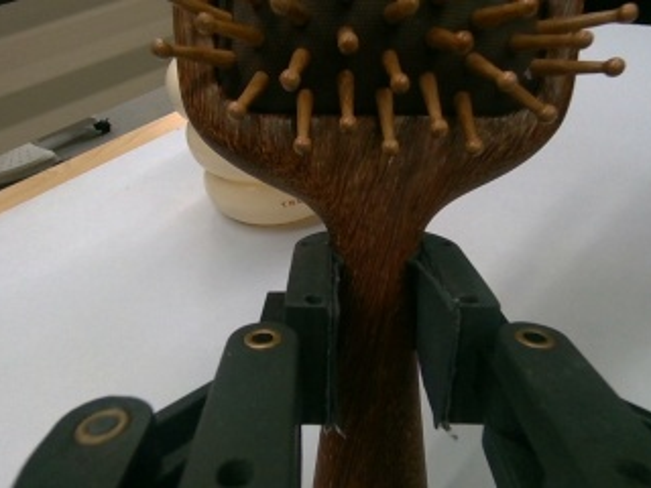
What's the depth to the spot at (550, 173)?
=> 10.9 in.
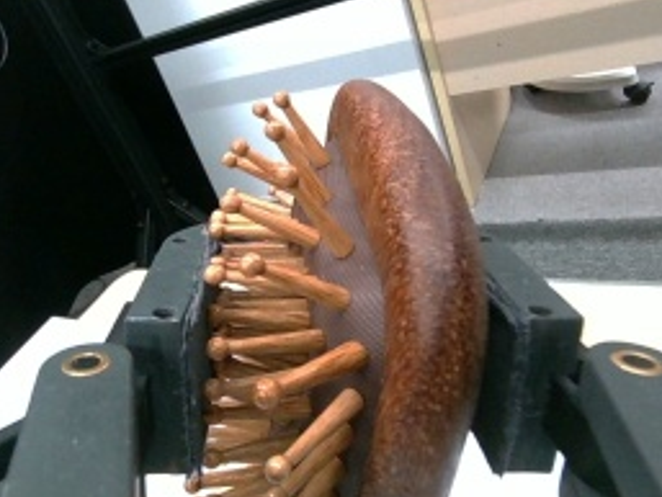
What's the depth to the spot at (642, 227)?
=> 49.6 in.
